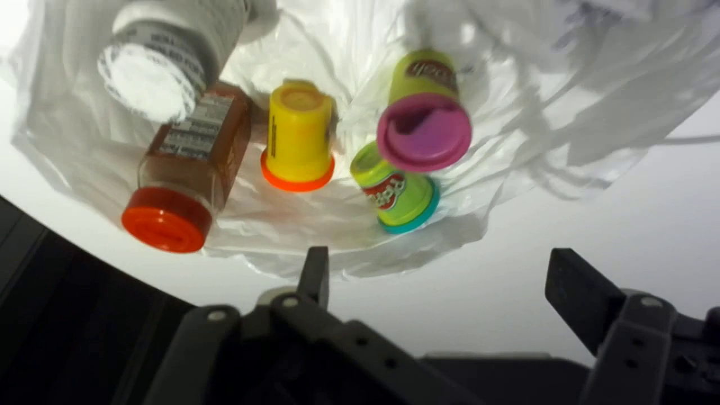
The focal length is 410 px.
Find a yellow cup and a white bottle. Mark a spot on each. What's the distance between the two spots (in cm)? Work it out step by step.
Yellow cup: at (296, 161), depth ≈ 26.3 cm
White bottle: at (163, 58), depth ≈ 16.5 cm
Offset across the image ≈ 4.8 cm
Depth offset = 26.3 − 16.5 = 9.8 cm
Straight-line distance = √(offset across the image² + depth offset²) = √(4.8² + 9.8²) = 10.9 cm
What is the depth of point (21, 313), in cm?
194.0
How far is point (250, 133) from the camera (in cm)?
28.5
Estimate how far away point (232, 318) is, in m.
0.106
